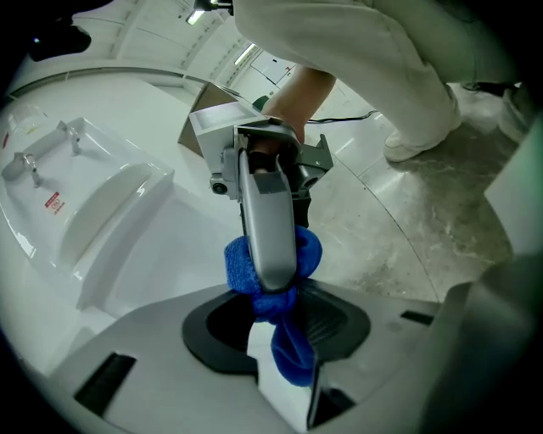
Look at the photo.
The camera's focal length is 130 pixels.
Could you work out the distance between the point at (260,288) and the point at (369,222)? Measure in centimetres. Answer: 29.7
What is the distance between the camera and the point at (293,155)? Measure in centimetres. Answer: 11.1
Can you tell if the point at (243,118) is more than 18cm away from the camera? Answer yes or no. Answer: No
Check whether the point at (195,166) lies at a greater depth than the point at (260,288). Answer yes or no. Answer: Yes
Estimate the distance from the camera to the point at (195,255). Measure in centimetres. Answer: 31.1
What's the distance to the point at (376,189) from the camera position? Measure in centimetres. Answer: 27.7
How far off is the point at (369,222) from whoever took this picture? Measure in centimetres. Answer: 25.6
